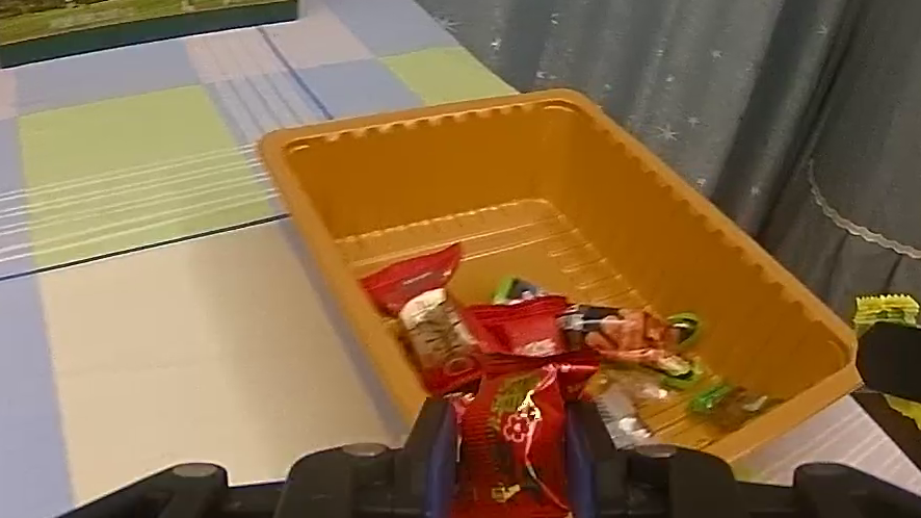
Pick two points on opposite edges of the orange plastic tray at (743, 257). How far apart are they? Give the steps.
Physical span ≈ 25.6 cm
Edges: (296, 231), (817, 298)
Span in the image = √((817 − 296)² + (298 − 231)²) = 525 px
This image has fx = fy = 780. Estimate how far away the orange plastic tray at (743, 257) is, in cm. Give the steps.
Depth = focal length × physical span / span in the image = 780 × 25.6 / 525 = 38.0 cm
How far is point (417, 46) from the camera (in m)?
0.667
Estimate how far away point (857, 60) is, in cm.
130.7
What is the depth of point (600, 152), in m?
0.476
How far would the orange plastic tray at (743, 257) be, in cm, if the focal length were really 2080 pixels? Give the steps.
Depth = focal length × physical span / span in the image = 2080 × 25.6 / 525 = 101.4 cm
